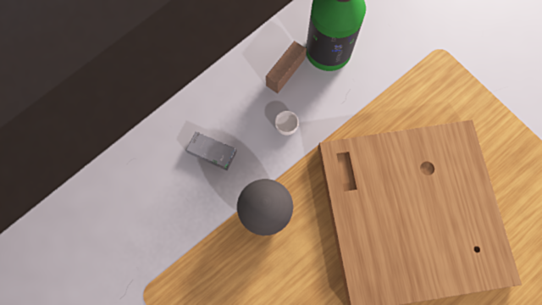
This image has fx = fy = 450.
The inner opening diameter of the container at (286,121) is 28 mm.
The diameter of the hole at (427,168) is 18 mm.
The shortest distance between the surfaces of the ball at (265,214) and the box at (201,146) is 42 mm.
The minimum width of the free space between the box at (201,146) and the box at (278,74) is 97 mm.
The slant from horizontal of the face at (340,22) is 56 deg.
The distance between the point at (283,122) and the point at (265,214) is 146 mm.
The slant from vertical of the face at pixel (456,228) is 90 deg.
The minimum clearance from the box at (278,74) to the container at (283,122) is 31 mm.
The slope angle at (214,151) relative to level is 0 deg.
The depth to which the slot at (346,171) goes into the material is 7 mm.
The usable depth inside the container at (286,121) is 10 mm.
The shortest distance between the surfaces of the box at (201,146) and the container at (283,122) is 59 mm.
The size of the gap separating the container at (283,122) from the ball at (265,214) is 71 mm.
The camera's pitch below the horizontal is 74 deg.
